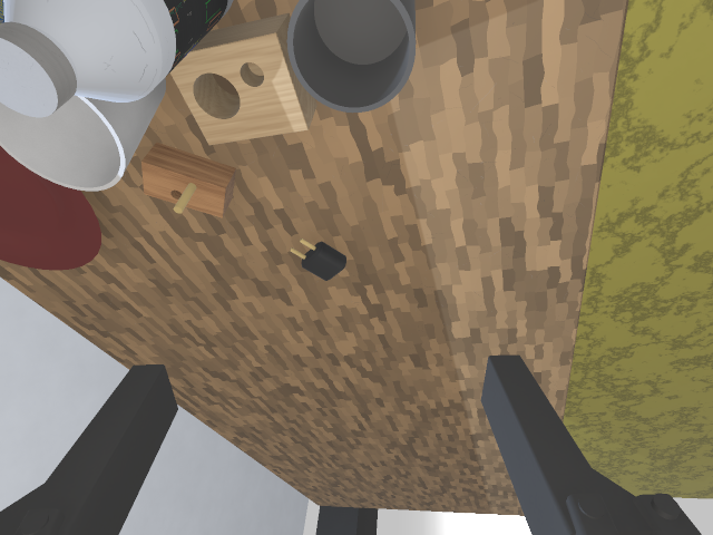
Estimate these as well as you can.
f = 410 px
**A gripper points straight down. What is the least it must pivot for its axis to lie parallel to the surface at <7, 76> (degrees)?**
About 90 deg

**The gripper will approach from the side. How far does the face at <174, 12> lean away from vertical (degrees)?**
About 0 deg

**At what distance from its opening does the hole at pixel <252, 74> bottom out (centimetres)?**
About 1.7 cm

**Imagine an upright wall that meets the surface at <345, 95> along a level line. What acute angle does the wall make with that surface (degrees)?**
About 1 deg

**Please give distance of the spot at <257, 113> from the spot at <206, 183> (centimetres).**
About 9.2 cm

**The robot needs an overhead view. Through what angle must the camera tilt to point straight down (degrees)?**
About 49 deg

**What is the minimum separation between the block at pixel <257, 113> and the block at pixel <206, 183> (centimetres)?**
About 4.3 cm

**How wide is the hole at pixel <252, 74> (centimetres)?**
About 1.6 cm

